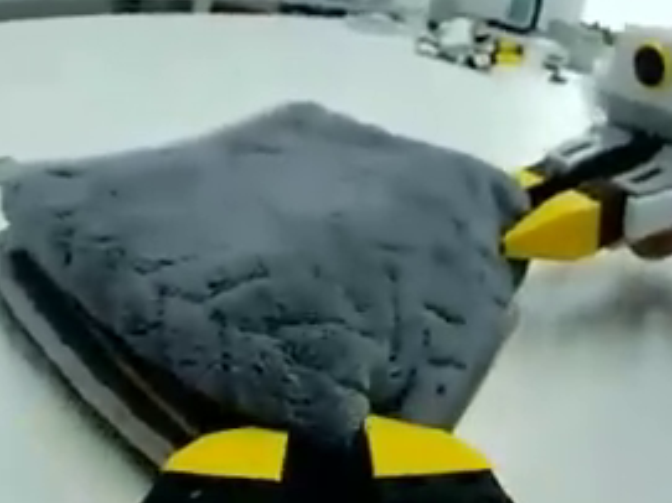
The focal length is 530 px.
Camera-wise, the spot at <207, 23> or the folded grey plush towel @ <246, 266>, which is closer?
the folded grey plush towel @ <246, 266>
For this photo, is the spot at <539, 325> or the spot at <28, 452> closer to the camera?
the spot at <28, 452>
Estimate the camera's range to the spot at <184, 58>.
63.5 centimetres
